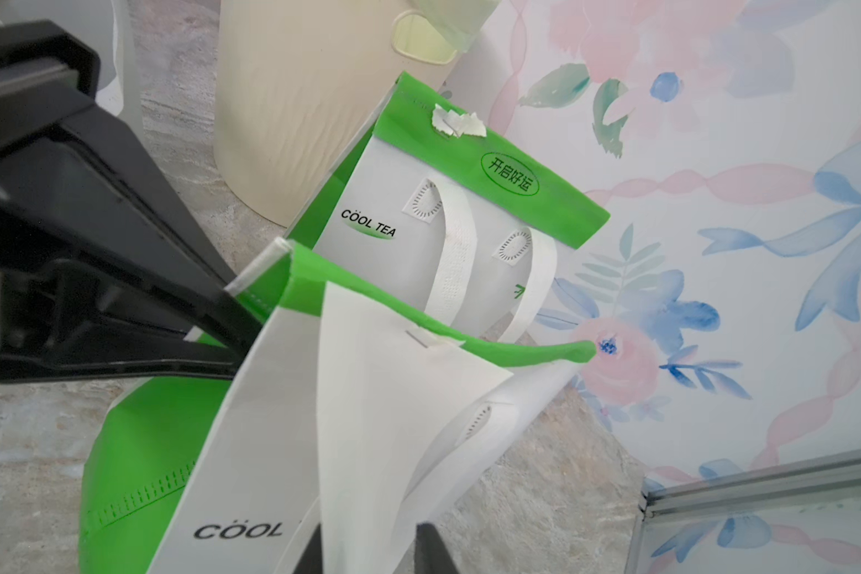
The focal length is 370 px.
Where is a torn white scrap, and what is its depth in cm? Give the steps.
Location: (458, 122)
Endpoints: (431, 117), (486, 130)
Size in pixels = √((486 - 431)² + (130 - 117)²) = 57 px
True size ≈ 3.4 cm
Distance = focal length × true size / size in pixels = 370 × 3.4 / 57 = 22.1 cm
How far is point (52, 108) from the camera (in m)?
0.087
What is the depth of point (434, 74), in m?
0.367
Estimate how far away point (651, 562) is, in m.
0.549
